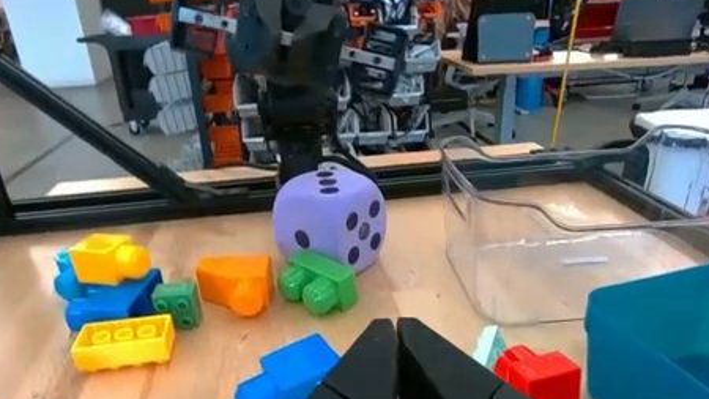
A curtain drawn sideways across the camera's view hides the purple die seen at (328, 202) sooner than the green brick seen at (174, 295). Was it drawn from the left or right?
right
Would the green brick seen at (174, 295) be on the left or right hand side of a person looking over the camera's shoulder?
left
